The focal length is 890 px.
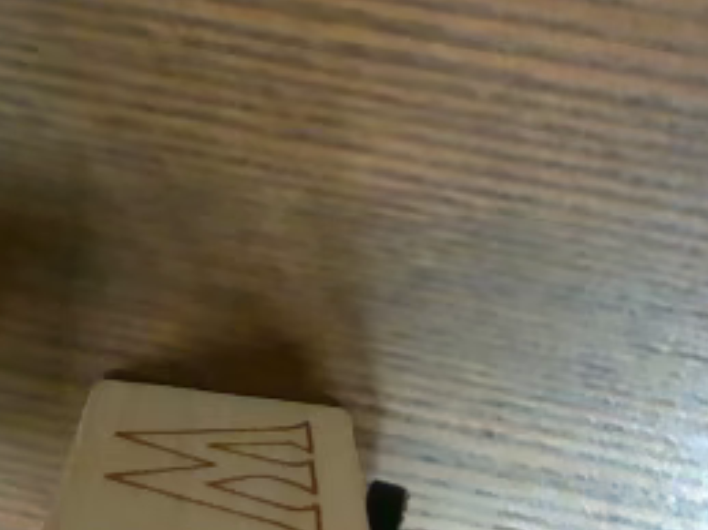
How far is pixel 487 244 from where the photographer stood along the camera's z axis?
0.099 meters

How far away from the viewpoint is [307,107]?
92 millimetres

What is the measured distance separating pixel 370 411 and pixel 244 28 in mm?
45

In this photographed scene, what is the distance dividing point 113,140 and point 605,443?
6.5cm

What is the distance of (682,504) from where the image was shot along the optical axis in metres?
0.113

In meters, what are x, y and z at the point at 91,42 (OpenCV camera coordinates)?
(-0.026, -0.023, 0.087)

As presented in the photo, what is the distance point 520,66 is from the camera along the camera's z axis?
0.093 m

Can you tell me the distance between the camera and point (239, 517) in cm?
8.0

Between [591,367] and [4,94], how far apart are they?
7.0 cm

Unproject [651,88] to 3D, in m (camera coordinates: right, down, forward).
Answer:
(0.028, -0.017, 0.095)

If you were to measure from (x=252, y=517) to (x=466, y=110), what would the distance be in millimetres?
45

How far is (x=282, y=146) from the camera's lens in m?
0.093

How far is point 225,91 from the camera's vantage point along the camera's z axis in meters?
0.090

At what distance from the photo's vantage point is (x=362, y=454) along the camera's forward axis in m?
0.107

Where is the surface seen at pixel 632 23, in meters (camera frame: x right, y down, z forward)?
(0.026, -0.023, 0.092)

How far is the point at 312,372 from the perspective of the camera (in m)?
0.103
